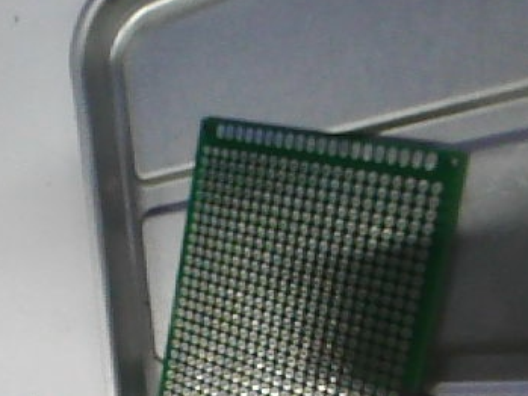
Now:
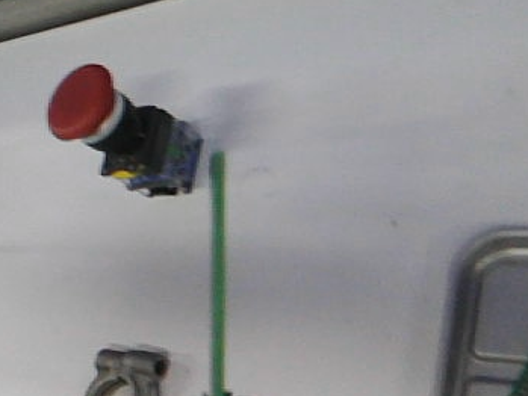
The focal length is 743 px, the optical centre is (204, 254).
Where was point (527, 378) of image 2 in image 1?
[198, 194]
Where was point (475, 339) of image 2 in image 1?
[134, 155]
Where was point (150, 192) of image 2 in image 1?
out of view
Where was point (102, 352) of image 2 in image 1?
out of view
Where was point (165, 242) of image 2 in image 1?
out of view
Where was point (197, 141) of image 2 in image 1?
out of view
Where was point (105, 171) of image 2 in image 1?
out of view
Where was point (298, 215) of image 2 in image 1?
out of view
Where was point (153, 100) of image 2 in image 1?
out of view
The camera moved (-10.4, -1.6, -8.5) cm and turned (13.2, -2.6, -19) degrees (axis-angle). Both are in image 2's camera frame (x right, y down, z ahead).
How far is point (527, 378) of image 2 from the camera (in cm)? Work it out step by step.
Same point in image 1: (198, 194)
Lens distortion: small
With the camera's turn undone = (198, 194) rotated by (-13.2, 2.6, 19) degrees = (223, 370)
Disparity in x = 223 - 527 = -304 px
Pixels from centre = 223 - 204 = 19 px
Depth = (focal length × move right - pixels from centre × move ahead) / disparity = (743 × (-10.4) - 19 × (-8.5)) / (-304) = (-7727.2 - (-161.5)) / (-304) = -7565.7 / (-304) = 24.9 cm
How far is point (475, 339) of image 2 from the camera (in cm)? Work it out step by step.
Same point in image 1: (134, 155)
Lens distortion: small
With the camera's turn undone = (134, 155) rotated by (-13.2, 2.6, 19) degrees = (175, 312)
Disparity in x = 175 - 475 = -300 px
Pixels from centre = 175 - 204 = -29 px
Depth = (focal length × move right - pixels from centre × move ahead) / disparity = (743 × (-10.4) - (-29) × (-8.5)) / (-300) = (-7727.2 - 246.5) / (-300) = -7973.7 / (-300) = 26.6 cm
